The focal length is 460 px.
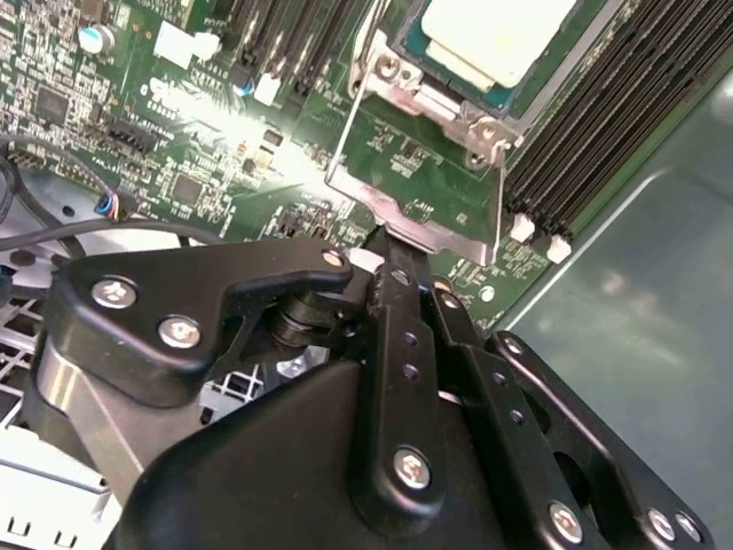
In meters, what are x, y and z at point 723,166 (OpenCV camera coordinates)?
(0.126, -0.037, 0.158)

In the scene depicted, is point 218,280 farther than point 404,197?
No

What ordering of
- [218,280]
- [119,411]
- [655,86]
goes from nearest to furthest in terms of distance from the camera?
[119,411], [218,280], [655,86]

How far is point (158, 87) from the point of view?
0.571 feet

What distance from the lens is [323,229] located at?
206 millimetres

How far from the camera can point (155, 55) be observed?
0.168 metres

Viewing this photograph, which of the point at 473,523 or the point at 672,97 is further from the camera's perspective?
the point at 672,97

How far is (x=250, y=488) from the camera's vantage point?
0.056 meters

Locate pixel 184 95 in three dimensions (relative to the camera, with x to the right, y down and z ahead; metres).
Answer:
(-0.070, -0.069, 0.176)

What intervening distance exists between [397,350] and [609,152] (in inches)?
6.00

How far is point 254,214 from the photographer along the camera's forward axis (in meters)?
0.203

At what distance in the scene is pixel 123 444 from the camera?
6.1 cm

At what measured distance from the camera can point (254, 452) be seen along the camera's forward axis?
0.061 meters

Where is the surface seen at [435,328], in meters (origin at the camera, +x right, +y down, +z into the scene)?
(0.018, 0.014, 0.115)

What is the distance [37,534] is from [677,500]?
0.235m

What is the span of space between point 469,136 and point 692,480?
28.3 cm

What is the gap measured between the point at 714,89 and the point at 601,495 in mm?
168

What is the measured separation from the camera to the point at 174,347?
66 mm

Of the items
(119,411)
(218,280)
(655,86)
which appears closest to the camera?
(119,411)

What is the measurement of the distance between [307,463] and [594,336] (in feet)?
0.545

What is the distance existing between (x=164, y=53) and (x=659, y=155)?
0.200 metres

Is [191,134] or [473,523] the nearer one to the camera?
[473,523]

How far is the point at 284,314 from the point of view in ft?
0.352
